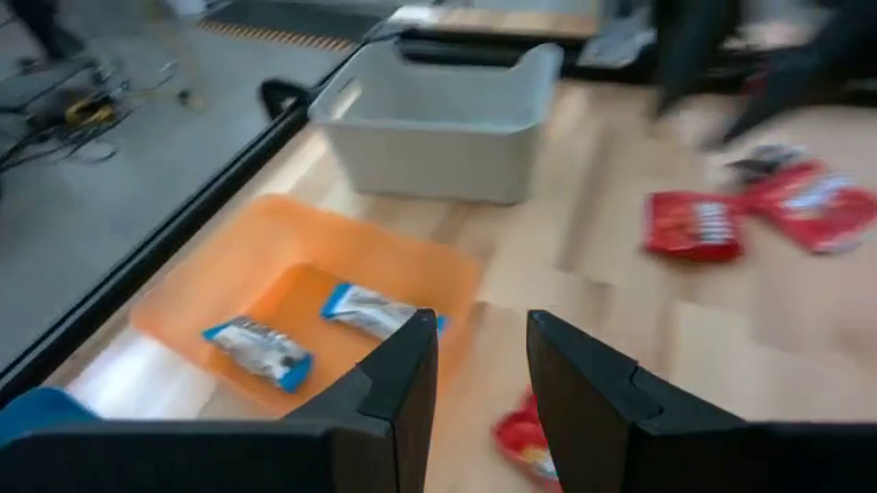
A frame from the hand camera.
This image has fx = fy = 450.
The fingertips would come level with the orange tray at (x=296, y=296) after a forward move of 21 centimetres.
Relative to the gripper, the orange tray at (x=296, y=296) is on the left.
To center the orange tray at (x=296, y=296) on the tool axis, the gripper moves 12 centimetres left and 10 centimetres down.
